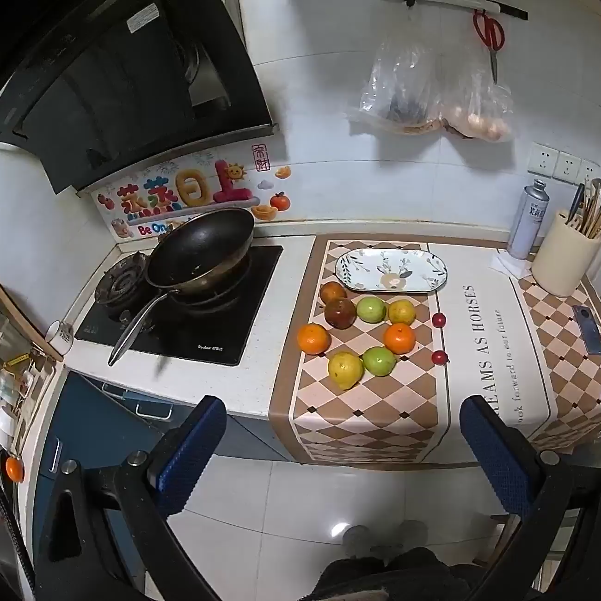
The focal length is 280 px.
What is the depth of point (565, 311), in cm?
58.8
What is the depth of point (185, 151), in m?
0.556
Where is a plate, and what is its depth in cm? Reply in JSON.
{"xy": [391, 270], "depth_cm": 70.5}
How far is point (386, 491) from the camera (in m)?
1.013
